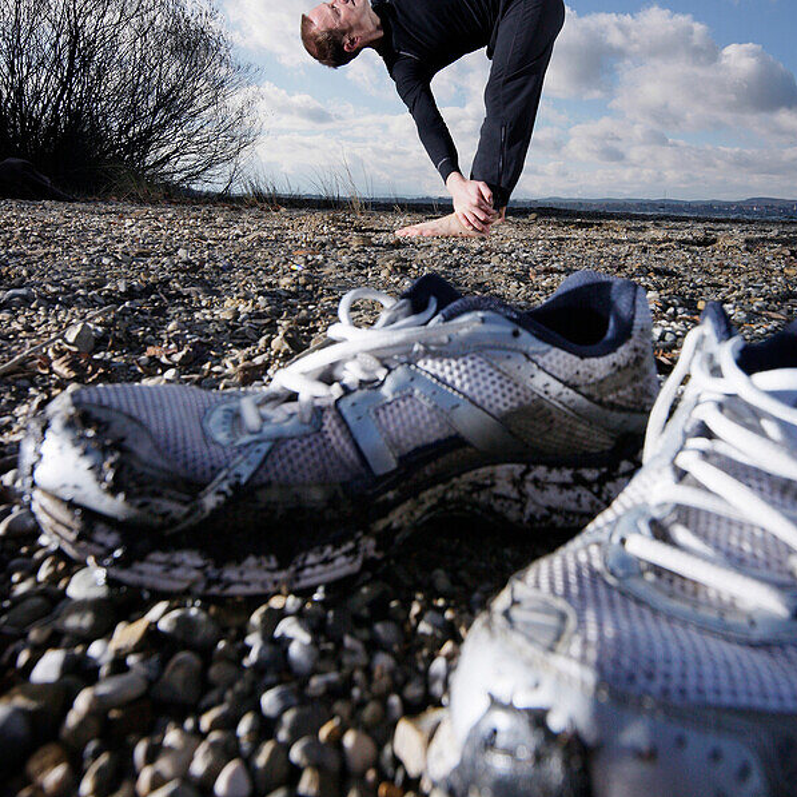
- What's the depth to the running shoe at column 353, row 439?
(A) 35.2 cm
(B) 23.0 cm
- A
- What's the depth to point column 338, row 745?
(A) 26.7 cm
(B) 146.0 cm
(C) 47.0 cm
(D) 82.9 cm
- A
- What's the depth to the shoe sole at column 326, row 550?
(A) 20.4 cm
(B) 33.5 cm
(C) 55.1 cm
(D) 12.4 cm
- B
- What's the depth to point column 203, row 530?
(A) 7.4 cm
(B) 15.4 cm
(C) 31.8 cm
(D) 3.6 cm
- C
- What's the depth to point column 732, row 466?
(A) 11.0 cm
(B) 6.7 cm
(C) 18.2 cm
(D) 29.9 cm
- D
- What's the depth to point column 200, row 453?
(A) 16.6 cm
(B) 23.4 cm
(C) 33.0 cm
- C
